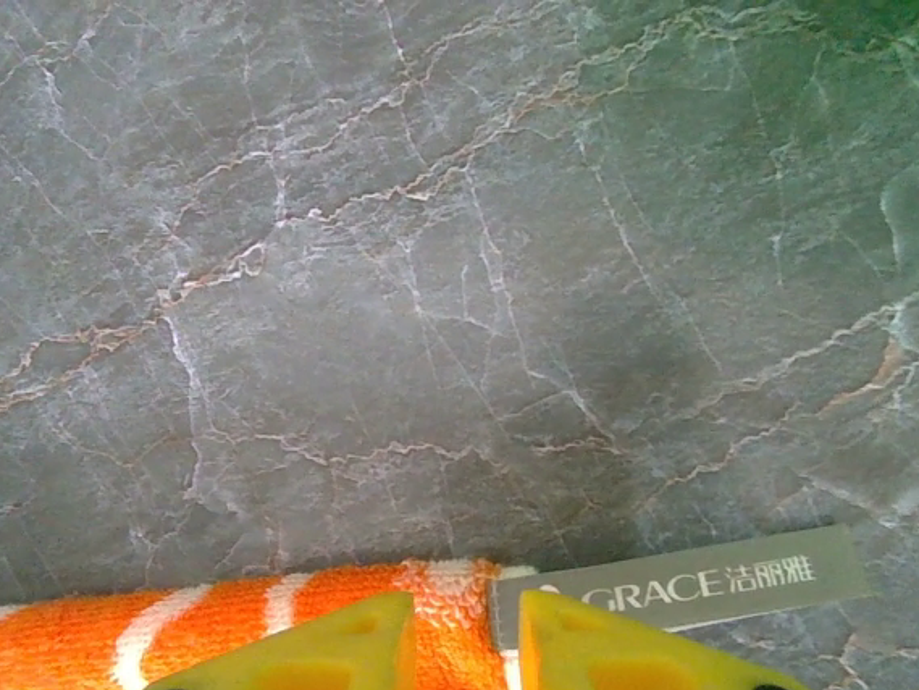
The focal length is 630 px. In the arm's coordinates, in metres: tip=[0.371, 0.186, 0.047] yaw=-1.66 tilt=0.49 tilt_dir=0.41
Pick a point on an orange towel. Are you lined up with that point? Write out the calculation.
Orange towel: at (36, 674)
Going straight down, the gripper lands at: (504, 563)
Error right in the picture ≈ -0.097 m
Error up in the picture ≈ -0.027 m
Picture right, in the arm's axes = (cos(yaw), sin(yaw)) = (cos(-1.66), sin(-1.66)) = (-0.089, -0.996)
Picture up, in the arm's axes = (-sin(yaw), cos(yaw)) = (0.996, -0.089)
Move = error right · picture right + error up · picture up = -0.097 · (-0.089, -0.996) + (-0.027) · (0.996, -0.089) = (-0.018, 0.099) m
Target = tip + move = (0.371, 0.186) + (-0.018, 0.099) = (0.353, 0.285) m
Distance to move = √((-0.018)² + 0.099²) = 0.101 m
Lined up (within 0.02 m)? 0.101 ≥ 0.02, so no
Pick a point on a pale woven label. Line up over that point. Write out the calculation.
Pale woven label: at (719, 582)
Going straight down, the gripper lands at: (504, 563)
Error right in the picture ≈ 0.039 m
Error up in the picture ≈ -0.002 m
Picture right, in the arm's axes = (cos(yaw), sin(yaw)) = (cos(-1.66), sin(-1.66)) = (-0.089, -0.996)
Picture up, in the arm's axes = (-sin(yaw), cos(yaw)) = (0.996, -0.089)
Move = error right · picture right + error up · picture up = 0.039 · (-0.089, -0.996) + (-0.002) · (0.996, -0.089) = (-0.005, -0.039) m
Target = tip + move = (0.371, 0.186) + (-0.005, -0.039) = (0.366, 0.147) m
Distance to move = √((-0.005)² + (-0.039)²) = 0.039 m
Lined up already (within 0.02 m)? 0.039 ≥ 0.02, so no
